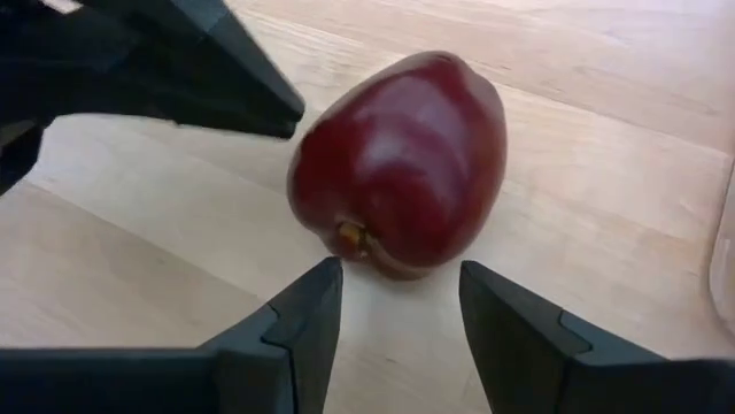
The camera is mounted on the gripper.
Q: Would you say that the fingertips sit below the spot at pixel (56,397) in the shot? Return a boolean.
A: false
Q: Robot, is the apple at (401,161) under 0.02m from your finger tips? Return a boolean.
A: false
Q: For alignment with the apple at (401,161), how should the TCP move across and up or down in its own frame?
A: 0.002m left; 0.030m up
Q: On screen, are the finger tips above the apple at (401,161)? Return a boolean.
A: false
